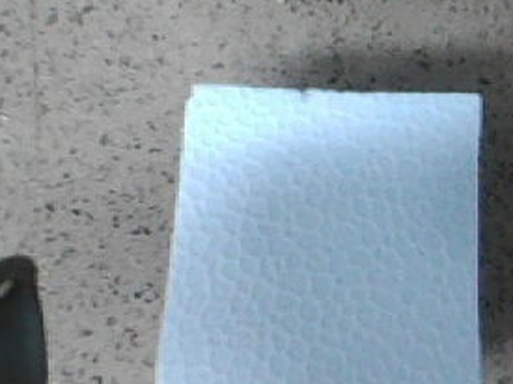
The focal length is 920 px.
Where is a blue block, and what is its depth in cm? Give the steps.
Position in the image: (321, 288)
Endpoints: (172, 246), (478, 256)
Span in pixels = √((478 − 172)² + (256 − 246)²) = 306 px
Real span ≈ 5.8 cm
Depth = focal length × real span ÷ span in pixels = 920 × 5.8 ÷ 306 = 17.4 cm
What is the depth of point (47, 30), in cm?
25.4
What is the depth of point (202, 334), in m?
0.173
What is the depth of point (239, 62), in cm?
24.8
